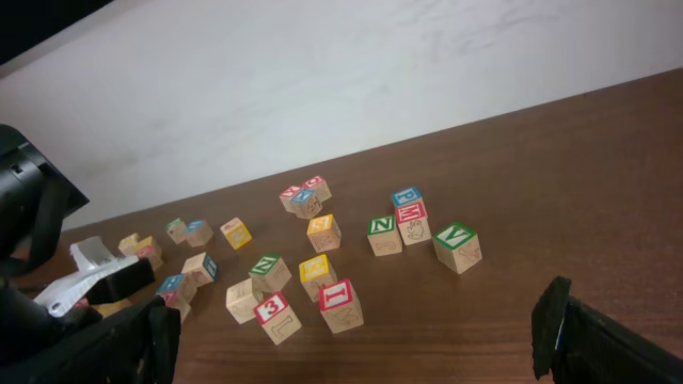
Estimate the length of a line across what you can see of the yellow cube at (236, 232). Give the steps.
Actual span ≈ 3.9 cm
Edge pixels: (229, 222), (244, 244)
Span in the image = √((244 - 229)² + (244 - 222)²) = 27 px
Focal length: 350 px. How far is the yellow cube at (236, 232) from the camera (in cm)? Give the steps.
Depth = focal length × actual span / span in the image = 350 × 3.9 / 27 = 50.6 cm
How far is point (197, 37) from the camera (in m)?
0.589
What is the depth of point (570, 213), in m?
0.330
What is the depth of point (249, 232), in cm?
51.1
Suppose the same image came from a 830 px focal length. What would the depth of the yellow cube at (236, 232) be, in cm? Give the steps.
Depth = focal length × actual span / span in the image = 830 × 3.9 / 27 = 119.9 cm
